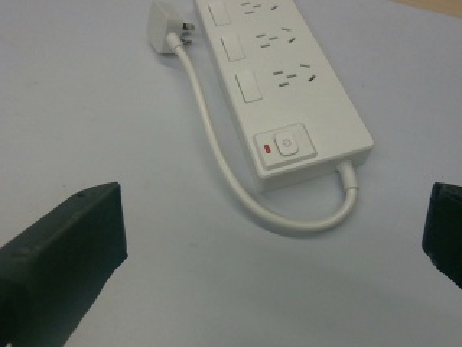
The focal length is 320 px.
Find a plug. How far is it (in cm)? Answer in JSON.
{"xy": [166, 22], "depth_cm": 26.0}
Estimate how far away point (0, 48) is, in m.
0.297
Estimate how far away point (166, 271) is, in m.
0.202
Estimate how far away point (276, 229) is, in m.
0.214
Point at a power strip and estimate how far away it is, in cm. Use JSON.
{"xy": [303, 133], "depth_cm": 21.7}
